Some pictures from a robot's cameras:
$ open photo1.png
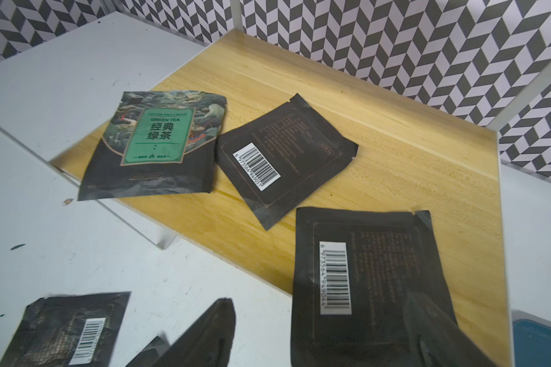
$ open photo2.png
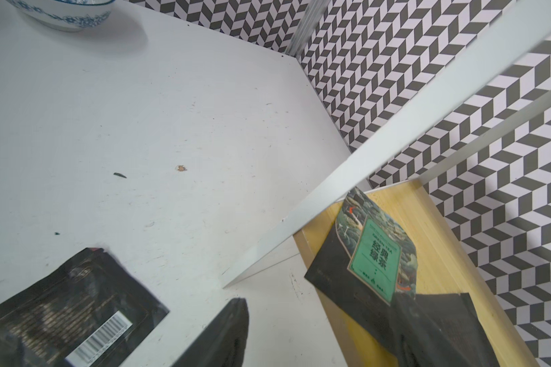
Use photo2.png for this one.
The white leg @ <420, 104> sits 9 cm from the gripper's fingertips.
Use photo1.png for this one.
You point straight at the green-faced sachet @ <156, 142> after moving 10 cm to the left and 4 cm up.
